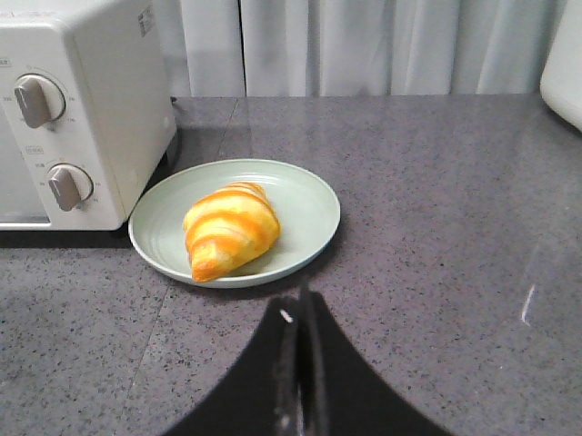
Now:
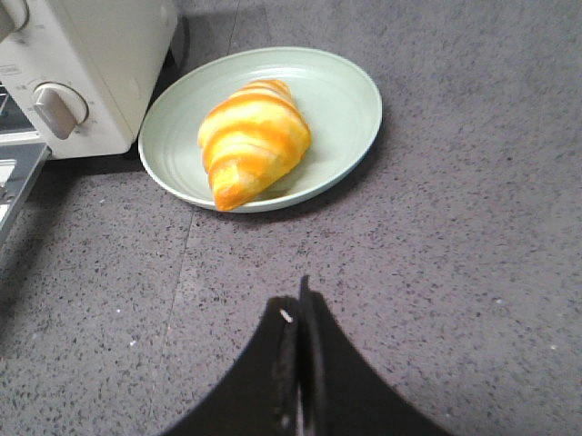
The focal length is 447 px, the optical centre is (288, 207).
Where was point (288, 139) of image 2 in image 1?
[261, 229]
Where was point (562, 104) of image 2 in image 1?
[485, 226]
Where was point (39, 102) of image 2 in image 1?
[54, 178]
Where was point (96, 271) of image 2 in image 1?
[72, 330]
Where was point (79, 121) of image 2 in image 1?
[83, 198]
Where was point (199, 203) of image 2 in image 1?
[177, 275]
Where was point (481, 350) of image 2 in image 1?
hidden
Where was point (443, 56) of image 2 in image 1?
[393, 181]
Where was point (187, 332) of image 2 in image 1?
[151, 389]
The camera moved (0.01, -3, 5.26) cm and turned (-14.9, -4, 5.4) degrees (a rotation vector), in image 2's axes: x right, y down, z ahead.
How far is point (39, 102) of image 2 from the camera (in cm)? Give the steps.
Match in image 1: (54, 178)
Lens distortion: small
Without the rotation = (54, 178) rotated by (14.9, 4, -5.4) degrees = (76, 81)
Disparity in x = 76 - 39 = 37 px
Pixels from centre = 76 - 288 = -212 px
Depth = (focal length × move right - pixels from centre × move ahead) / disparity = (447 × 0.01 - (-212) × 5.26) / 37 = (4.47 - (-1115.12)) / 37 = 1119.59 / 37 = 30.3 cm
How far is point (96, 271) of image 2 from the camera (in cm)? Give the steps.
Match in image 1: (72, 330)
Lens distortion: small
Without the rotation = (72, 330) rotated by (14.9, 4, -5.4) degrees = (123, 226)
Disparity in y = 226 - 271 = -45 px
Pixels from centre = 226 - 207 = 19 px
Depth = (focal length × move down - pixels from centre × move ahead) / disparity = (447 × (-3) - 19 × 5.26) / (-45) = (-1341 - 99.94) / (-45) = -1440.94 / (-45) = 32.0 cm
